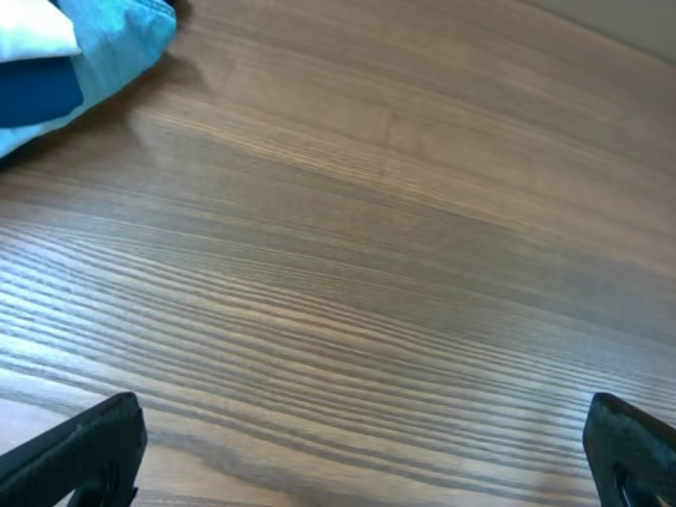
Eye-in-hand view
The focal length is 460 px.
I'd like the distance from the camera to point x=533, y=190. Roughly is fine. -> ~19 inches.
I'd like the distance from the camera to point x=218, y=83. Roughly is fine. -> ~17 inches.
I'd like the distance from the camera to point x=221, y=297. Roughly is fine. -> ~14 inches.
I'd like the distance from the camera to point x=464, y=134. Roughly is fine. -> ~19 inches.
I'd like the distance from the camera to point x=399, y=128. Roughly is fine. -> ~18 inches.
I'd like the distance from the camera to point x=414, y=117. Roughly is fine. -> ~19 inches.
